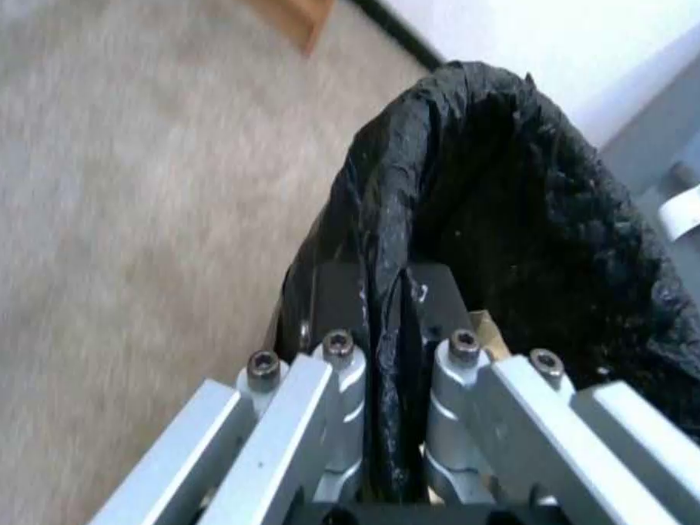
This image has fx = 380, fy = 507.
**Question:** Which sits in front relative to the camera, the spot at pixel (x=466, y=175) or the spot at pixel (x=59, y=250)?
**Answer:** spot at pixel (x=466, y=175)

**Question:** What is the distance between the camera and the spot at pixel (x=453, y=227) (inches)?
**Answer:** 9.5

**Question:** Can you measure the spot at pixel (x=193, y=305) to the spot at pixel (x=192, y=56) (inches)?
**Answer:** 12.8

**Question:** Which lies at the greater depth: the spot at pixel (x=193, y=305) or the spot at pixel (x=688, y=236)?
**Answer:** spot at pixel (x=688, y=236)

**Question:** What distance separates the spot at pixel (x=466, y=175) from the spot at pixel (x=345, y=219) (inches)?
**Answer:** 4.2

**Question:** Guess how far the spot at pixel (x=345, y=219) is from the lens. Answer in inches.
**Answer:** 5.3

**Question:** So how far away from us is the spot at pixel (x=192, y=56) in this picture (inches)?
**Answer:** 22.3

